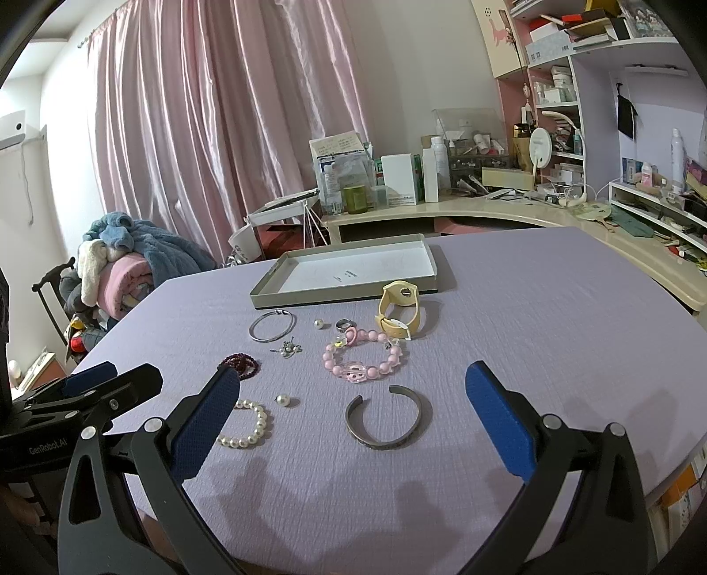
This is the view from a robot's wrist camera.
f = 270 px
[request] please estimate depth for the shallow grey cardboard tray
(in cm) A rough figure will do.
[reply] Roughly 38 centimeters from the viewpoint.
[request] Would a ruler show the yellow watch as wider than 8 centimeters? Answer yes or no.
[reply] No
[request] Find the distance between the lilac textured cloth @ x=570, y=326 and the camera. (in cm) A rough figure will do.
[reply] Its depth is about 26 centimeters.
